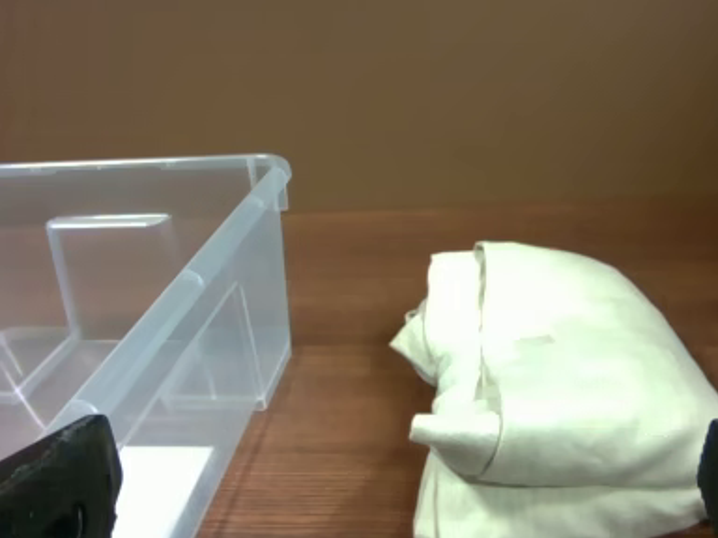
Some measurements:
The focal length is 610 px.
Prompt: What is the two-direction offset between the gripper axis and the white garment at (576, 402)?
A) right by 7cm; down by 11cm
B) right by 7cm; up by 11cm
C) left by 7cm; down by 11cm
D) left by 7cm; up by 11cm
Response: A

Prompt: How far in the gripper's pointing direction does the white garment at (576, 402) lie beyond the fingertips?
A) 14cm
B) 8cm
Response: A

